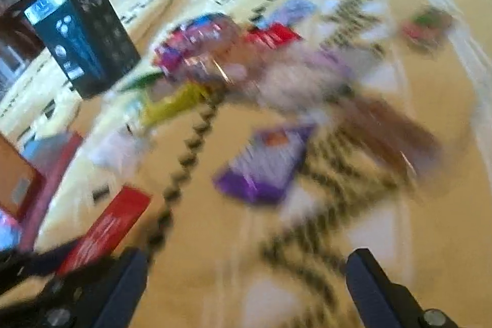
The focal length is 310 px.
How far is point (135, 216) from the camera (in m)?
0.21
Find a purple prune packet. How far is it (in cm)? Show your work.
Position in the image: (259, 175)
Edge pixels: (242, 200), (279, 126)
Span in the image = sqrt((279 - 242)^2 + (200 - 126)^2) = 83 px
True span ≈ 6.0 cm
Depth = focal length * true span / span in the image = 310 * 6.0 / 83 = 22.4 cm
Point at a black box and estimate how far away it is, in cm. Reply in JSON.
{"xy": [73, 19], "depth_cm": 34.7}
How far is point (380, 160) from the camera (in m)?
0.19
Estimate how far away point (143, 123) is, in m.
0.33
